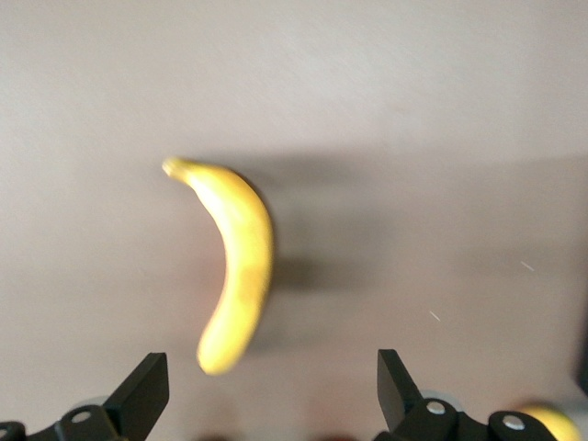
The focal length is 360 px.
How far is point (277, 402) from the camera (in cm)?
36.0
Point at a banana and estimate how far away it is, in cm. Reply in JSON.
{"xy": [233, 204], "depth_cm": 27.4}
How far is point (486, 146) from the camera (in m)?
0.281
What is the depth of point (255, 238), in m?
0.277
